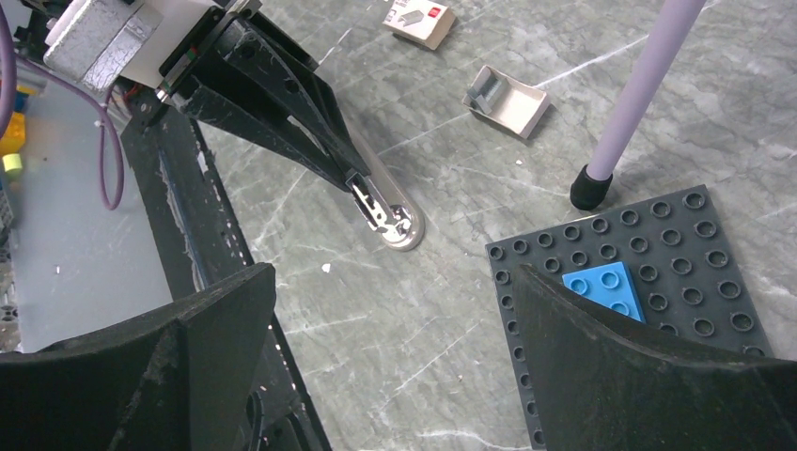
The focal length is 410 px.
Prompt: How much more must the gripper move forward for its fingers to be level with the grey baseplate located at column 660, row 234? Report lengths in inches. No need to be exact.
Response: Around 2 in forward.

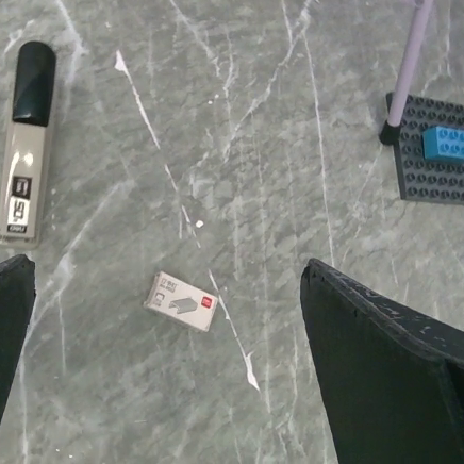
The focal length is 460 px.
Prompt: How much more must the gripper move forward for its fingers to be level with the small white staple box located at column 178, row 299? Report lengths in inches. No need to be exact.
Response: Around 4 in forward.

